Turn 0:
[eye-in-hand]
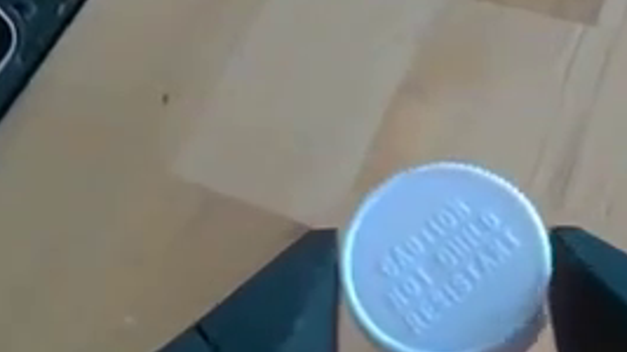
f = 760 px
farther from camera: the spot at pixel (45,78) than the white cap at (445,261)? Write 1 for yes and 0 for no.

1

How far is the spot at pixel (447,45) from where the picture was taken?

about 18.0 centimeters

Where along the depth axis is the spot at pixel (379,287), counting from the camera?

about 9.4 centimeters

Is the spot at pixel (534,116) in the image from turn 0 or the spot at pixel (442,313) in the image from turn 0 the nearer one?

the spot at pixel (442,313) in the image from turn 0

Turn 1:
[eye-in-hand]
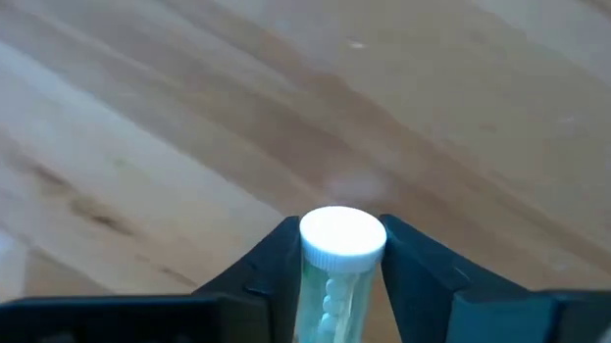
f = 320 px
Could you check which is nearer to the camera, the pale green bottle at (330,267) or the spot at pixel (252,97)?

the pale green bottle at (330,267)

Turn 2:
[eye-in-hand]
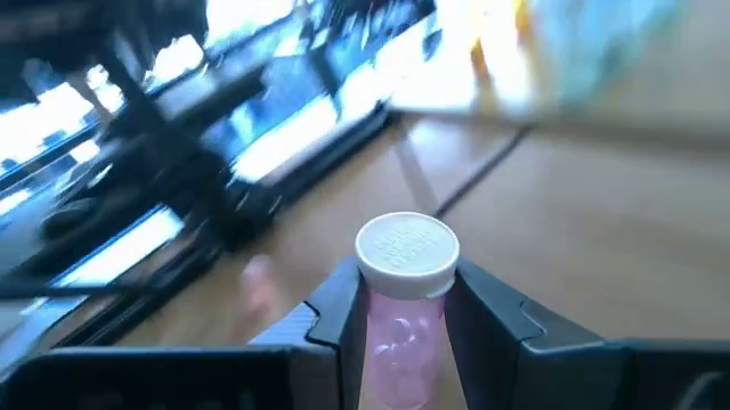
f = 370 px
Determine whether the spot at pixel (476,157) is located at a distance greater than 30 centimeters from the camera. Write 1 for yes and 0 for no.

1

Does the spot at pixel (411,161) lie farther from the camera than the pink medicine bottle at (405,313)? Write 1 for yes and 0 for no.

1

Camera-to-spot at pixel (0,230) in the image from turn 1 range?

about 16.1 centimeters

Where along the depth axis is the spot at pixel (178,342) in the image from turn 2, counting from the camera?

about 43.3 centimeters

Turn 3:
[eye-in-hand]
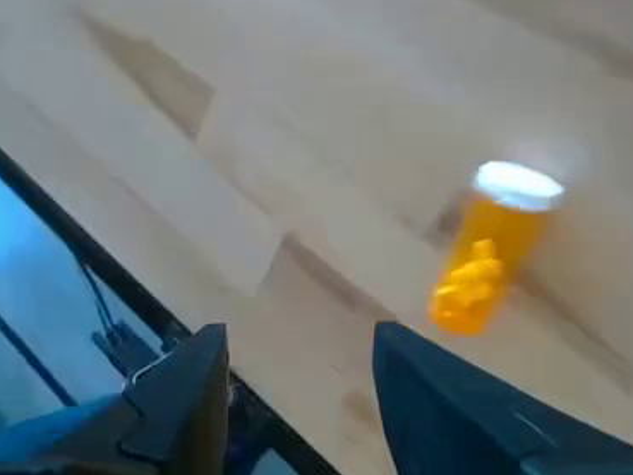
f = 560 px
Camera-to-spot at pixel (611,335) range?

about 21.2 centimeters

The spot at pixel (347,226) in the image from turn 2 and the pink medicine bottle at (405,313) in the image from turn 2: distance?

about 38.8 centimeters

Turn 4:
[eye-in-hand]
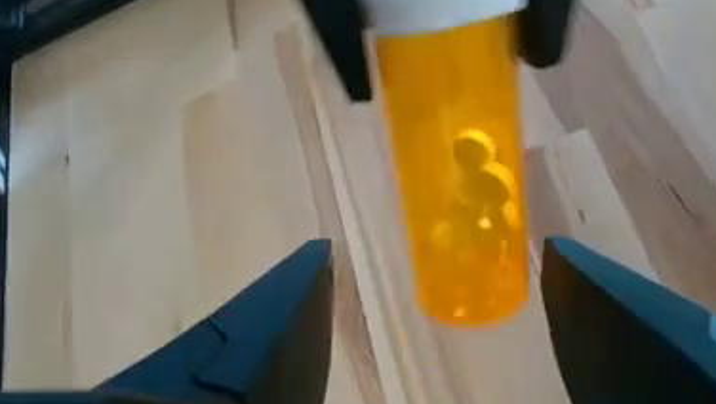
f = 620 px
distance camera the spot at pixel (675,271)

about 25.6 centimeters

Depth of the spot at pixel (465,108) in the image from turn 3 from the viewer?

about 21.7 centimeters

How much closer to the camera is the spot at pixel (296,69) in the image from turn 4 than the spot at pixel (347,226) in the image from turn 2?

10.8 centimeters

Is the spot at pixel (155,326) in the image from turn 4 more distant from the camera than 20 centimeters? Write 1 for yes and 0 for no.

1

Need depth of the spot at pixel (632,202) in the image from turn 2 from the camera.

about 32.1 centimeters

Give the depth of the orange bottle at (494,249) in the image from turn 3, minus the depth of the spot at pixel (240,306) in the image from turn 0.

13.6 centimeters

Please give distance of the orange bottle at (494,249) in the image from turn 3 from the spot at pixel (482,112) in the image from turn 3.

about 5.1 centimeters

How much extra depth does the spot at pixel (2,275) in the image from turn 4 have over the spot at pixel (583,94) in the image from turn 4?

about 10.8 centimeters

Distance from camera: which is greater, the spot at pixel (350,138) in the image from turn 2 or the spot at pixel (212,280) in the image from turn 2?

the spot at pixel (350,138) in the image from turn 2

